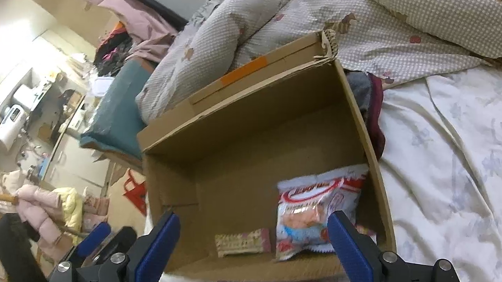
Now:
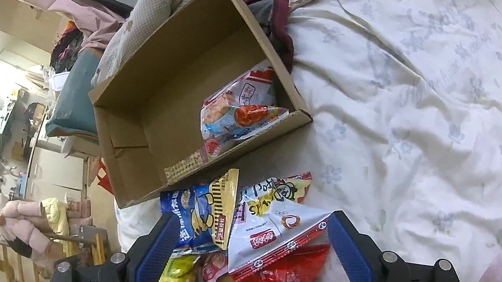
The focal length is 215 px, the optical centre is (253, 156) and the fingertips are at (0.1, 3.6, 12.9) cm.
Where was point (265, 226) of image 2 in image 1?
out of view
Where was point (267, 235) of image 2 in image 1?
out of view
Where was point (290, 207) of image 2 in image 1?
out of view
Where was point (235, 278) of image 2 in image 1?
out of view
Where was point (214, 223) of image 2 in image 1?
out of view
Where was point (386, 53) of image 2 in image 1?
[468, 176]
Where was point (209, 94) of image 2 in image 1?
[283, 180]
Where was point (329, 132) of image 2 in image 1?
[398, 248]
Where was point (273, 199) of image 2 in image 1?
out of view
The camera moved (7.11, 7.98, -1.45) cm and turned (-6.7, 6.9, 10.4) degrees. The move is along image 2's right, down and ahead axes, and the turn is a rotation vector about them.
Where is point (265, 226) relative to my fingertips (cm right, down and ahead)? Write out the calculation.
Same point in image 1: out of view, so can't triangulate
Depth by eye ≈ 17.8 cm
Right of the camera ≈ 1.0 cm
Down from the camera ≈ 6.0 cm
From the fingertips = (right, down, depth) - fingertips = (1.0, 6.0, 17.8) - (0.1, 3.6, 12.9) = (0.9, 2.4, 4.9) cm
Between the fingers? no
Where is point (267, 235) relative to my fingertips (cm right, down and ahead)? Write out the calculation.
Same point in image 1: out of view, so can't triangulate
Depth by eye ≈ 17.0 cm
Right of the camera ≈ 1.2 cm
Down from the camera ≈ 6.6 cm
From the fingertips = (right, down, depth) - fingertips = (1.2, 6.6, 17.0) - (0.1, 3.6, 12.9) = (1.1, 3.0, 4.1) cm
Between the fingers? no
